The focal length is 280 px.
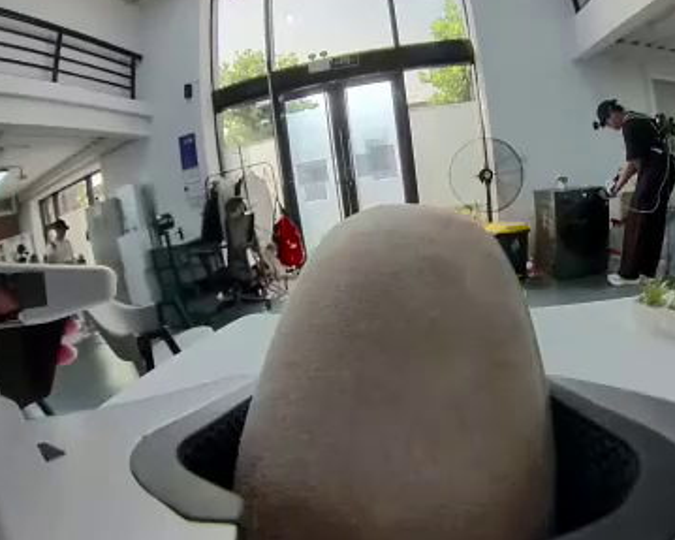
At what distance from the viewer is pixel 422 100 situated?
2.988 metres

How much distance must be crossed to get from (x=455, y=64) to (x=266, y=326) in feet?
12.071

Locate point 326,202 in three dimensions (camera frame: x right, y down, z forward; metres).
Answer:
(-0.164, -0.882, 3.705)

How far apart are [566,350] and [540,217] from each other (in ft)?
8.990

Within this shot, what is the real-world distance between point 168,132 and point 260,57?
1.644 m

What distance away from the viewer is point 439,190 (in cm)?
321.6

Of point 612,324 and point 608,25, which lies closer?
point 612,324

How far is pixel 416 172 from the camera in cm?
323.6

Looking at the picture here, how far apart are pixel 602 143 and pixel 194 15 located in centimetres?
580.1

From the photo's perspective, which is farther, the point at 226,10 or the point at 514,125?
the point at 226,10

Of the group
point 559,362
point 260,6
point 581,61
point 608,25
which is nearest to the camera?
point 559,362

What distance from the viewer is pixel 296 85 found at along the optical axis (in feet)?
10.849

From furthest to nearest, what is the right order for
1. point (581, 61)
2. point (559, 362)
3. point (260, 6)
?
1. point (260, 6)
2. point (581, 61)
3. point (559, 362)

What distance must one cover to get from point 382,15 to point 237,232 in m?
3.196

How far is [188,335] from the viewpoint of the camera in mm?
1469

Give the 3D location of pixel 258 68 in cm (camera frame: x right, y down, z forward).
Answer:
(-120.6, -269.1, 339.4)

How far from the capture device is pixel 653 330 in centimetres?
28.0

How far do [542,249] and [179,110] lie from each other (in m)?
4.889

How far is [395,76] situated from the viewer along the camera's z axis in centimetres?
297.1

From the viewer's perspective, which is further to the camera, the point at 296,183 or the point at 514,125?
the point at 296,183

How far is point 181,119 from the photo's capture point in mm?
3514

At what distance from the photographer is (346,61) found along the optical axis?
304.8 cm

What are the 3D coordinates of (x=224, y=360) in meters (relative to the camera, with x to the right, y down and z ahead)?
(-0.218, 0.172, 0.542)
